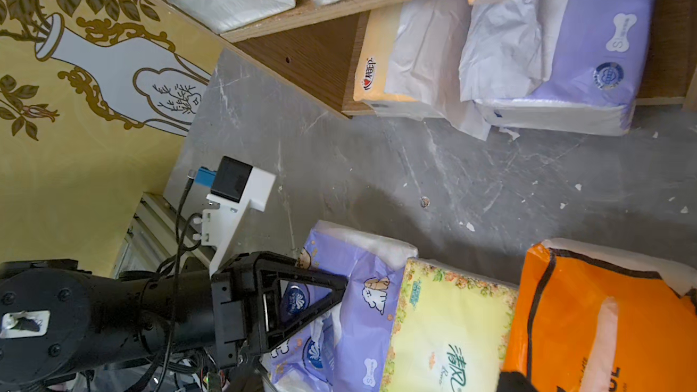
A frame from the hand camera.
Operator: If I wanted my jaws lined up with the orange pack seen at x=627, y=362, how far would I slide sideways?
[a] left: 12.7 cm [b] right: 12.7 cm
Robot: b
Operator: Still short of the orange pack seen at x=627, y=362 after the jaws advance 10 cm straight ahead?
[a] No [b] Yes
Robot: a
